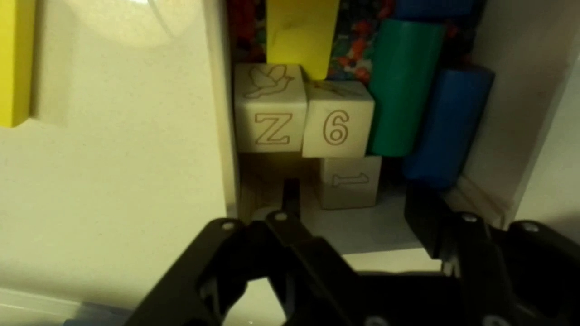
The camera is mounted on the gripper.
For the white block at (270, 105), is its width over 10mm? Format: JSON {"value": true}
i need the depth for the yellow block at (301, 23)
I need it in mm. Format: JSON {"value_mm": 143}
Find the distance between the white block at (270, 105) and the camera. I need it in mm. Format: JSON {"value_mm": 131}
